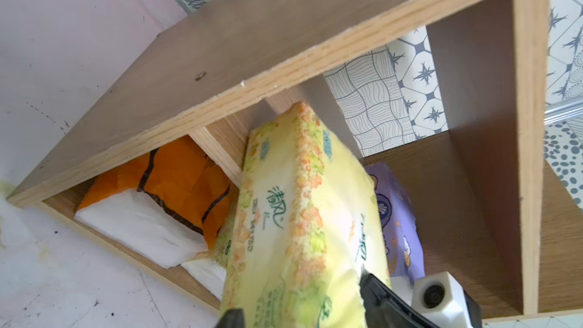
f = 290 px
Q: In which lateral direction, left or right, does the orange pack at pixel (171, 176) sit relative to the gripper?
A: Left.
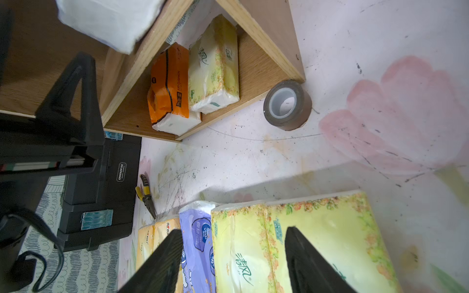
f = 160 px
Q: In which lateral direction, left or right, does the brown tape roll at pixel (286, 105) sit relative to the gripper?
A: Right.
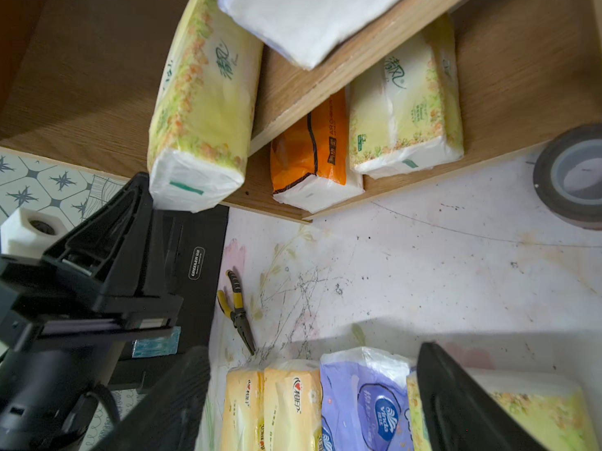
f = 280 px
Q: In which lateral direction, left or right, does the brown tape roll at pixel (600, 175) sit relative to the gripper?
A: Right.
